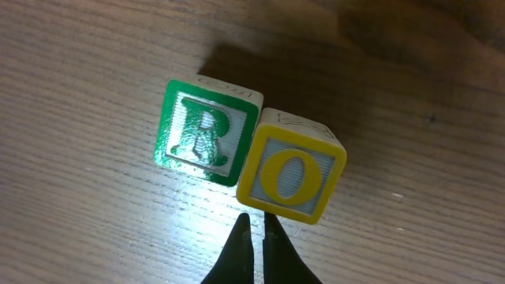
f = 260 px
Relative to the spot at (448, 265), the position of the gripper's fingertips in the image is higher.
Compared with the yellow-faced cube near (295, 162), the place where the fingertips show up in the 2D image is lower.
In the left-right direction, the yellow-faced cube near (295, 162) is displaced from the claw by 14 millimeters to the right.
